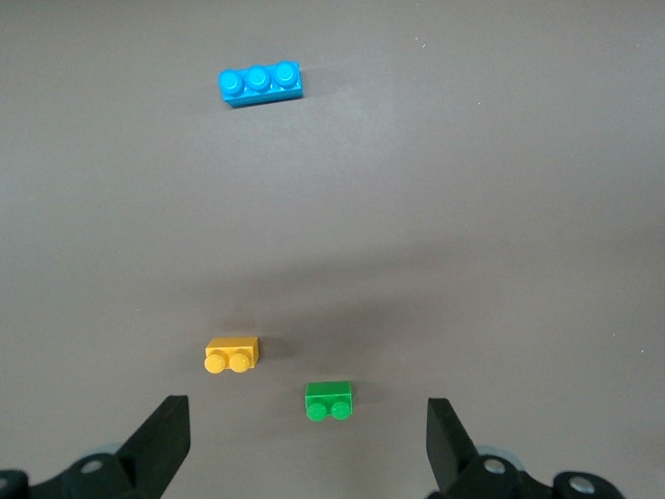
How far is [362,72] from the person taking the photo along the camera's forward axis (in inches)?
19.98

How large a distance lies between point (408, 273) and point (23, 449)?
61.8 cm

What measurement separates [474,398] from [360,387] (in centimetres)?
17.2

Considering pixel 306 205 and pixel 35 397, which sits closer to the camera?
pixel 306 205

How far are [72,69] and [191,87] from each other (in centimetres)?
14.8

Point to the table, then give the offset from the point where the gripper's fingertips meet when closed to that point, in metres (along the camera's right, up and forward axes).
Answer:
[499,208], offset (0.232, 0.124, 0.380)

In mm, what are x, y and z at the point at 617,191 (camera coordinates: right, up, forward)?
(385, 85, 544)

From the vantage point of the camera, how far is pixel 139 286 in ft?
1.80

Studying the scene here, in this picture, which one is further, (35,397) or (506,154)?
(35,397)

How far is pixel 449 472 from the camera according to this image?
12.0 cm

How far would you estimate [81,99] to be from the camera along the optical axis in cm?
50.3

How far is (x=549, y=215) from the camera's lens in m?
0.55

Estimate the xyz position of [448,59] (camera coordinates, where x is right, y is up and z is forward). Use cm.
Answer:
(14.3, 24.7, 50.8)

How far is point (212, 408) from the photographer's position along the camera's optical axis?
23.02 inches

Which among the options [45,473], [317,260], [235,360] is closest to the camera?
[235,360]

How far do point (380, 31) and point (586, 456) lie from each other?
689 millimetres

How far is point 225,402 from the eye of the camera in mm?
584

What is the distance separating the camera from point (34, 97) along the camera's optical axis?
0.50 m
